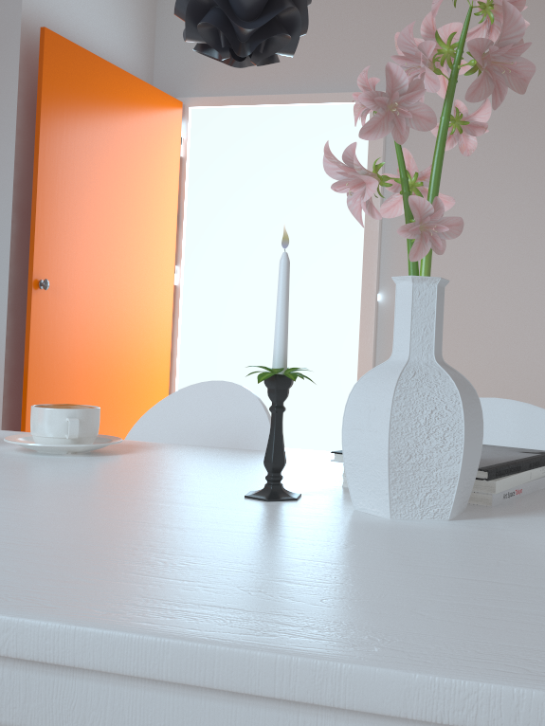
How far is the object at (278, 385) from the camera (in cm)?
91.2
